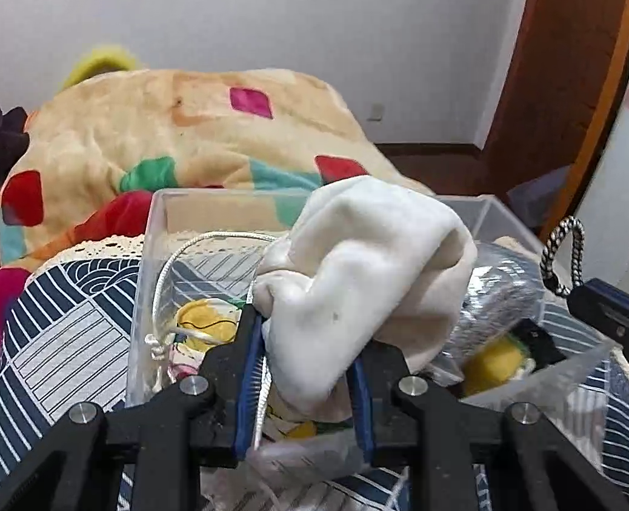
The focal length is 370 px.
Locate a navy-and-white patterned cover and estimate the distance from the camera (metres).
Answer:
[63,339], 0.188 metres

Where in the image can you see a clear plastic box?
(160, 217)

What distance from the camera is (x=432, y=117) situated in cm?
194.7

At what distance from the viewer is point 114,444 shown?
0.064 meters

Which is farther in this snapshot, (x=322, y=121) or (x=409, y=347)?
(x=322, y=121)

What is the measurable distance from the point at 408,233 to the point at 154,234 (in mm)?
136

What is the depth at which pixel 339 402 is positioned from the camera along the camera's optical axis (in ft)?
0.349

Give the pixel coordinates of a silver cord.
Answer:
(168, 270)

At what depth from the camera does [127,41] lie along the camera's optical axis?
3.552 feet

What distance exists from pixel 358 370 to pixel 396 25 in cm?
180.5

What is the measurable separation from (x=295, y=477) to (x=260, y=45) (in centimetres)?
151.7

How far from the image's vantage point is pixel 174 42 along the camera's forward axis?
45.95 inches

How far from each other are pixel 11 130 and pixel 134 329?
25.27 inches

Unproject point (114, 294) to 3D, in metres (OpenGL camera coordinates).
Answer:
(-0.134, -0.029, -0.225)

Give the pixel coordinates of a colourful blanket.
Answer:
(183, 120)

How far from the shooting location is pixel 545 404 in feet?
0.599

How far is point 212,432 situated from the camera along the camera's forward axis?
0.229 feet

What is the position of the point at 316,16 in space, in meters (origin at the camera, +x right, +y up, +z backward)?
(0.014, 0.985, -1.316)

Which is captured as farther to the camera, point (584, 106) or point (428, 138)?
point (428, 138)

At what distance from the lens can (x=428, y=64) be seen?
5.544 ft

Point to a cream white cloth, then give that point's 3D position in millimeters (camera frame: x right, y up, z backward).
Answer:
(365,265), at (14, -3, -98)

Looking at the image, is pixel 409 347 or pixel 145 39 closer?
pixel 409 347

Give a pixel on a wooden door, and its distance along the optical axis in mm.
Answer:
(583,11), 1224 mm
